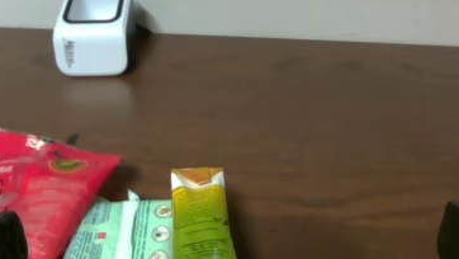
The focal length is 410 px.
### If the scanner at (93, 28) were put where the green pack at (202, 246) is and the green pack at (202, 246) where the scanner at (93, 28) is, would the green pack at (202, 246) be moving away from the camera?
yes

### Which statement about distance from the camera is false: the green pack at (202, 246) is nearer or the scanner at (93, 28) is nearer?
the scanner is nearer

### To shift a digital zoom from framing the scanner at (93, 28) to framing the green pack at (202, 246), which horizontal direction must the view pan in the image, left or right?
right

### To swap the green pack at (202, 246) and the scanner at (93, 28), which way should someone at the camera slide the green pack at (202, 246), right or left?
left

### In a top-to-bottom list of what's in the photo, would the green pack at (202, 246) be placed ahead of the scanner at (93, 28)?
no

